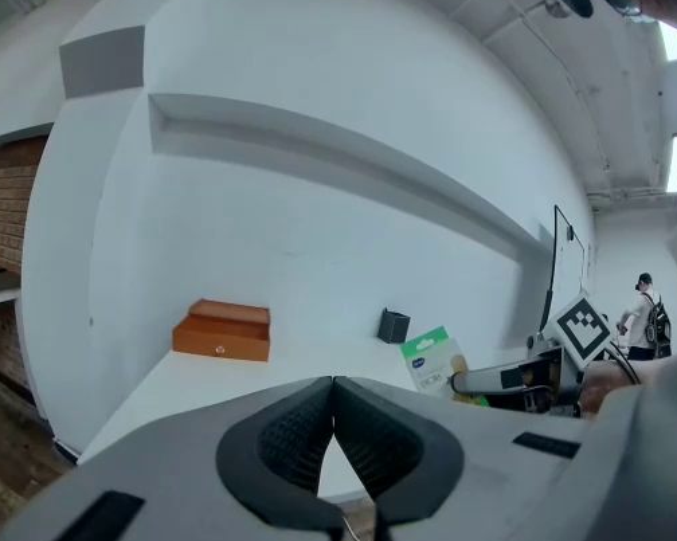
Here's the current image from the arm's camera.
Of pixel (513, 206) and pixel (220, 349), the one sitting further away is pixel (513, 206).
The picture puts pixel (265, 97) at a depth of 569 mm.
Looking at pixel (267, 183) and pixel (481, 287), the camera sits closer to pixel (267, 183).
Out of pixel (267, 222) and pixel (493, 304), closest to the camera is pixel (267, 222).
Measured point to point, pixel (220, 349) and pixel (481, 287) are 1441 mm apart.
